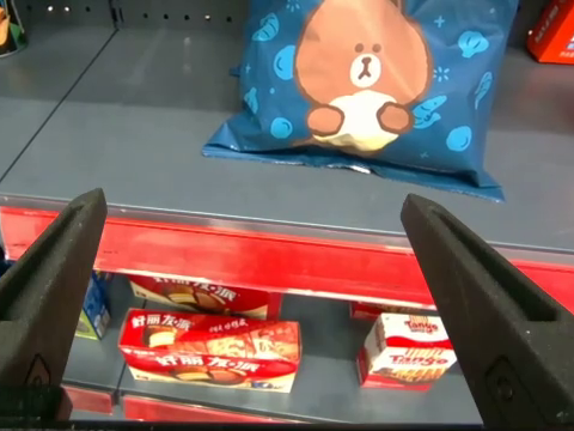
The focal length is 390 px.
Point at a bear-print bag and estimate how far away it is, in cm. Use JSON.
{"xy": [367, 72], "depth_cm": 25.7}
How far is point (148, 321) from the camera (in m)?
0.561
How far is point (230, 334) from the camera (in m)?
0.550
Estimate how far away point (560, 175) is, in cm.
30.0
